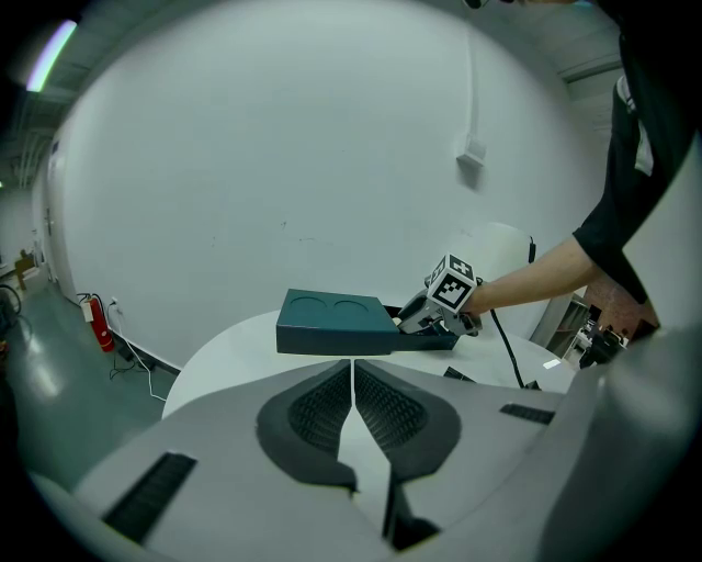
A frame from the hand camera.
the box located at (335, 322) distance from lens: 32 centimeters
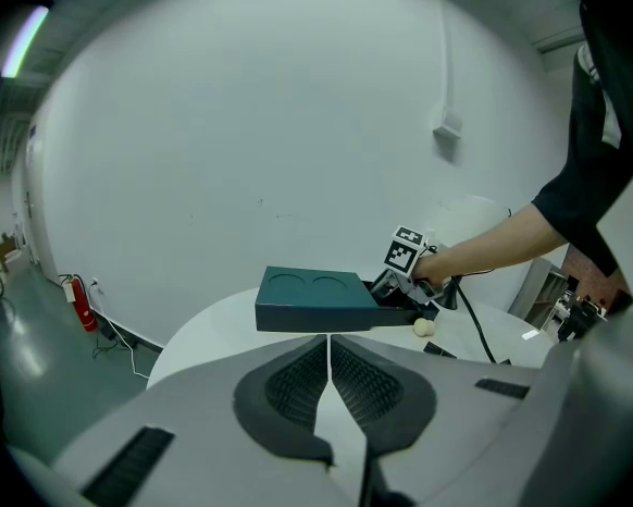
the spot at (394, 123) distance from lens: 38 centimeters
